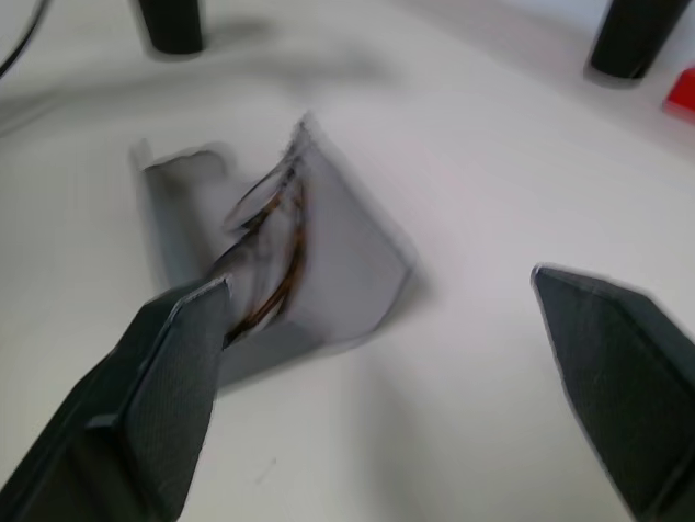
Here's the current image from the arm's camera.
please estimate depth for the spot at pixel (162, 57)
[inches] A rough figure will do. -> 18 in
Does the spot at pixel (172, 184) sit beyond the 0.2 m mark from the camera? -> yes
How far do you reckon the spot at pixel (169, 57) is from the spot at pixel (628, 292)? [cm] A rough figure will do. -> 50 cm
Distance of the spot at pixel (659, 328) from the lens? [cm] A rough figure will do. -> 7 cm
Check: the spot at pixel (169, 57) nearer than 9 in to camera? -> no
